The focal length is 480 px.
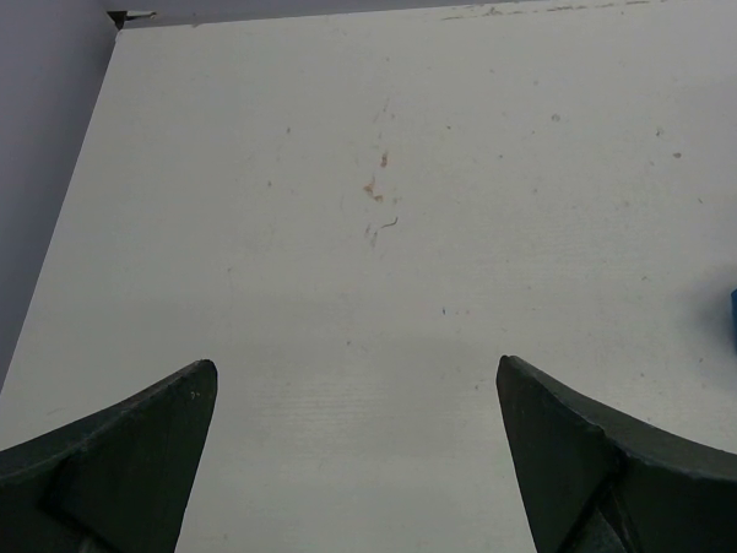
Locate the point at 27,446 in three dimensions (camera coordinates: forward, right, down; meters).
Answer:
(0.088, -0.062, 0.031)

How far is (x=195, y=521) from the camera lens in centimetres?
33.1

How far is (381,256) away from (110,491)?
1.044ft

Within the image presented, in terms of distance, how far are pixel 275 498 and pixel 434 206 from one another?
26.0 cm

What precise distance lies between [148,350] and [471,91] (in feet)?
1.220

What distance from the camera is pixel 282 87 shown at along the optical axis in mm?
491

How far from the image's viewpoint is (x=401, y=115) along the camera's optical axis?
1.499ft

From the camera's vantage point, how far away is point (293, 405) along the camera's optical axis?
0.356m

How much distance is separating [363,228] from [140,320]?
20.1cm

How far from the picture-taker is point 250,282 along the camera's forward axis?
0.403 meters

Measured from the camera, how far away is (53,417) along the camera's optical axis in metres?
0.375

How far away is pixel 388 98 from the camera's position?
46.8 centimetres

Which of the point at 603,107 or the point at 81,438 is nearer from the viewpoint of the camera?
the point at 81,438

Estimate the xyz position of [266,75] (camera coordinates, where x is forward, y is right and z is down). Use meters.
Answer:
(0.501, -0.105, -0.209)

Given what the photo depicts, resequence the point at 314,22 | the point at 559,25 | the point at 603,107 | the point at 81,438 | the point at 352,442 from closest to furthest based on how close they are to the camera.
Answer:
the point at 81,438 → the point at 352,442 → the point at 603,107 → the point at 559,25 → the point at 314,22

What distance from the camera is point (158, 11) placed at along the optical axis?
0.576 meters

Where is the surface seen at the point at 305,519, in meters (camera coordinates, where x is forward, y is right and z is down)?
(0.322, -0.043, 0.166)

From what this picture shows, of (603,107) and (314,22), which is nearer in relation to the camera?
(603,107)

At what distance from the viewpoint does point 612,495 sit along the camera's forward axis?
0.075 metres

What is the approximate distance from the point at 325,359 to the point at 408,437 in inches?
3.35

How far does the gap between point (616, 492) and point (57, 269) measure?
0.481 metres

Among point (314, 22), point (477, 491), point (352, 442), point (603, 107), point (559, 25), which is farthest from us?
point (314, 22)

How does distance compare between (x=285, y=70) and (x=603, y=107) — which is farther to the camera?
(x=285, y=70)
